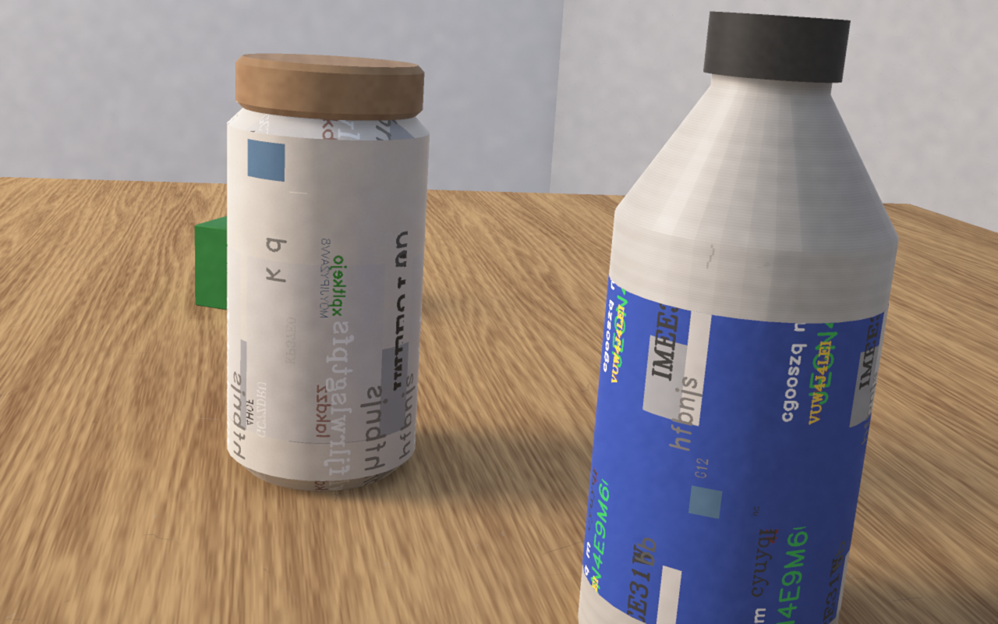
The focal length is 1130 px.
how far the jar located at x=324, y=267 from the bottle located at x=740, y=347
Approximately 13.7 cm.
From this vantage point, how far off is the point at x=351, y=50?
335.5 cm from the camera.
The jar located at x=324, y=267 is how far from the camera?
About 32.3 cm from the camera.
Where along the depth axis is the bottle located at x=740, y=347, counting from the camera?
The depth is 23.2 cm.
How far apart are the point at x=82, y=66 and the point at x=701, y=432 in real space, point to point?
Somewhere around 284.9 cm.
